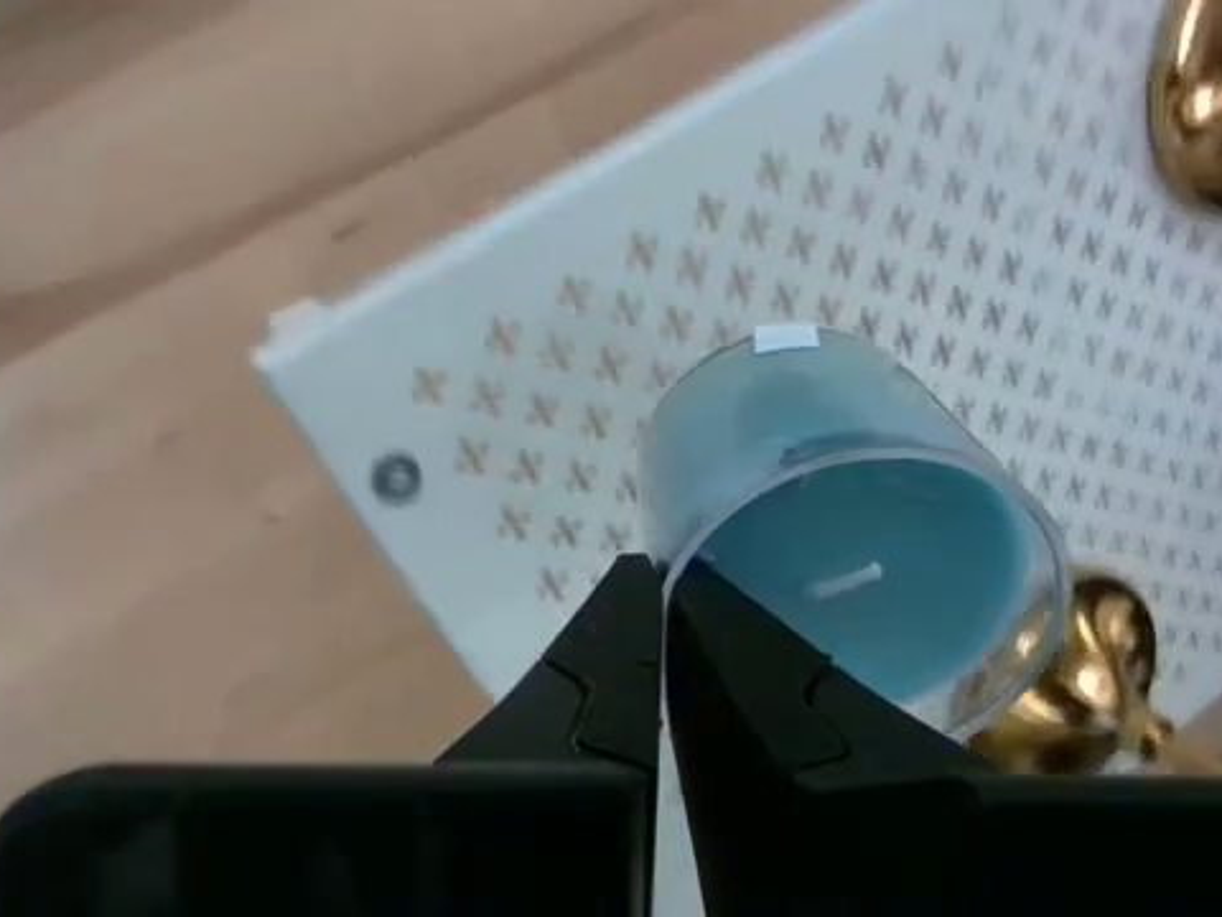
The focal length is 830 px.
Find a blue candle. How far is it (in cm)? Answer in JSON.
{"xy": [826, 487], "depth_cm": 10.7}
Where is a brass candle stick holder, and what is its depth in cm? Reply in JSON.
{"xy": [1080, 717], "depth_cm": 21.0}
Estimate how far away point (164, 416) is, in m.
0.28
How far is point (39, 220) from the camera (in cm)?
25.3
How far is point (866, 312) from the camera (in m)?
0.18
